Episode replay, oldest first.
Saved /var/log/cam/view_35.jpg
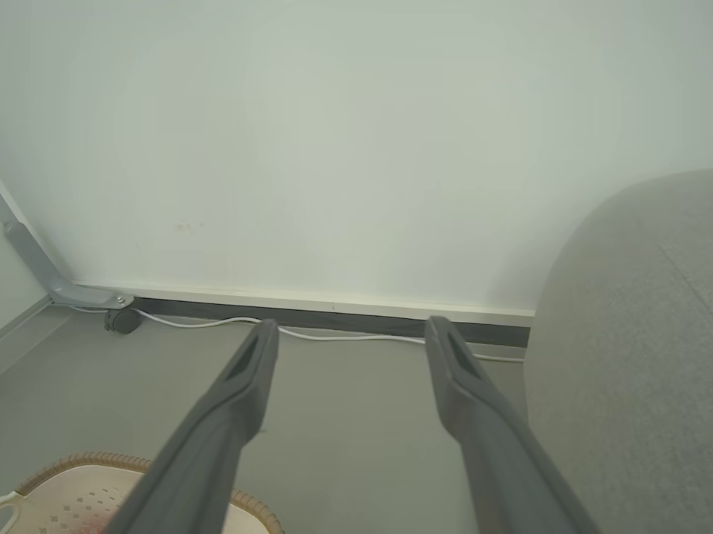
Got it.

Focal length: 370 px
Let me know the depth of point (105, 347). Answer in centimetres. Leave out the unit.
73.9
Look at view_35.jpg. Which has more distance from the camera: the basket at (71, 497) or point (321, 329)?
point (321, 329)
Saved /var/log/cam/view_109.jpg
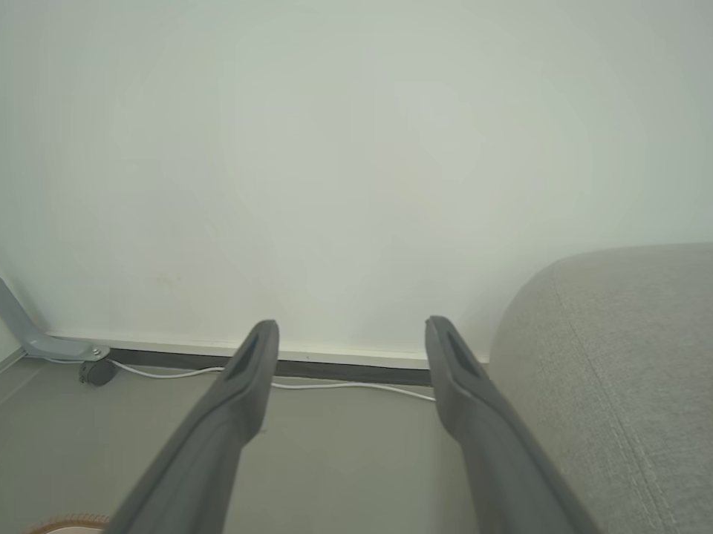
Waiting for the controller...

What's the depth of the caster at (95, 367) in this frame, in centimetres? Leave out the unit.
75.0
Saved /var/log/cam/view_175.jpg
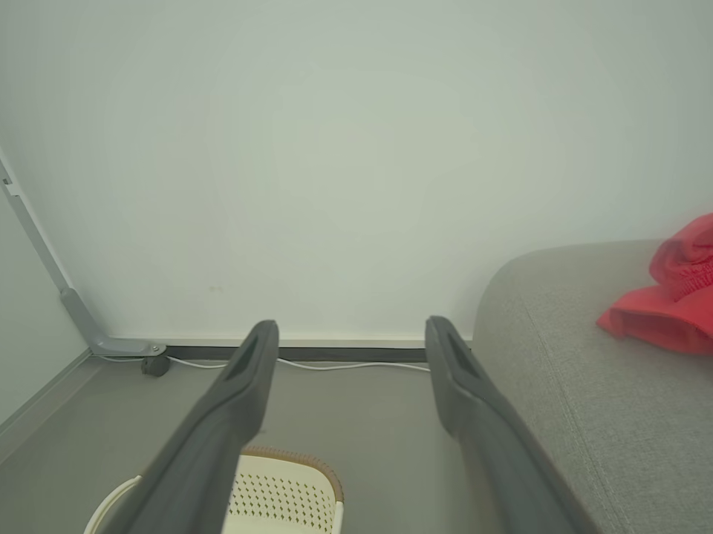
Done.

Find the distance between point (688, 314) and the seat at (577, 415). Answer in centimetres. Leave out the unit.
10.8
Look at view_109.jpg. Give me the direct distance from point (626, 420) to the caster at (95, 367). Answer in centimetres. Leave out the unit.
91.7
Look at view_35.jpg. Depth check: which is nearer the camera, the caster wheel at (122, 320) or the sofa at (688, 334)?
sofa
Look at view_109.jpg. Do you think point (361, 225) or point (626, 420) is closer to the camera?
point (626, 420)
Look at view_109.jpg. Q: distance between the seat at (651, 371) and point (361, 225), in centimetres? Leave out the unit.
40.9
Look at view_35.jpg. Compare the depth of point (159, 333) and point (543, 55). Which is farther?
point (159, 333)
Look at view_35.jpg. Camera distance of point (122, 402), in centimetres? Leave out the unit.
60.5
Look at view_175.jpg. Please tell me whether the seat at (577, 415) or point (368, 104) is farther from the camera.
point (368, 104)
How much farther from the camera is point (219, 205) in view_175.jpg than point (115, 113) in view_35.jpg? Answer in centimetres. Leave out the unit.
19.6
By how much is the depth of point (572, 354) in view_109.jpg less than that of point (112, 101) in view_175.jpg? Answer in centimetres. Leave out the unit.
42.2
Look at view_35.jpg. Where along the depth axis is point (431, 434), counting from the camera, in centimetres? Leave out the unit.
50.7
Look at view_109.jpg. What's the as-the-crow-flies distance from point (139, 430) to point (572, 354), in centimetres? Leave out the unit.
72.3
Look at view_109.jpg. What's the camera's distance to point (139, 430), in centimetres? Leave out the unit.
64.2
